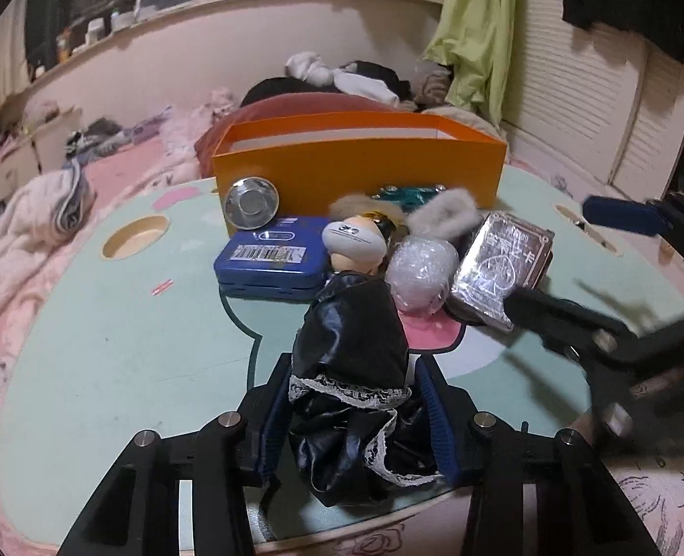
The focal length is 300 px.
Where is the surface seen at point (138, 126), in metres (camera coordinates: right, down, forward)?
(-0.918, -0.675, 0.982)

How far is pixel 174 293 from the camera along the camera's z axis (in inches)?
6.74

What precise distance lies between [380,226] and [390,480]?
0.396ft

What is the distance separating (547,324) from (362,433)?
0.233ft

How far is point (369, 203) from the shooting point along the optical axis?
0.186m

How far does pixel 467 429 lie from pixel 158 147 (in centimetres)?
122.1

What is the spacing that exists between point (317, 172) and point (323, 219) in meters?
0.038

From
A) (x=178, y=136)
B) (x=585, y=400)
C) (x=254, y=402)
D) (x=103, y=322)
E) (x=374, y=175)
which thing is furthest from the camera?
(x=178, y=136)

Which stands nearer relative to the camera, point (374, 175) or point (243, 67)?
point (374, 175)

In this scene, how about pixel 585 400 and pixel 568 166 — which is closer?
pixel 585 400

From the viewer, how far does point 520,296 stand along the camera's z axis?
0.319 feet

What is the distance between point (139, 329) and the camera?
0.148m

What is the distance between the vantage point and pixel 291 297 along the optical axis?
16.2 centimetres

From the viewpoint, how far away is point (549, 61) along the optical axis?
58.1 centimetres

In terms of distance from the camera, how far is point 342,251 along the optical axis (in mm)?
153

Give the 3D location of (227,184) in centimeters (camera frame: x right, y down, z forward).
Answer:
(-8.0, -6.5, 19.1)

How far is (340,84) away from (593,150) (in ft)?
2.871

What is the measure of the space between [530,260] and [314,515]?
15.1 cm

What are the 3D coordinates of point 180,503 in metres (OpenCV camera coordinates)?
(-0.066, 0.088, 0.080)

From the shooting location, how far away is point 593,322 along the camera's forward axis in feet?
0.214

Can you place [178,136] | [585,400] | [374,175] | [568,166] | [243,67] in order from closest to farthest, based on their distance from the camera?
[585,400], [374,175], [568,166], [178,136], [243,67]

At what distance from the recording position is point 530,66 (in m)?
0.668
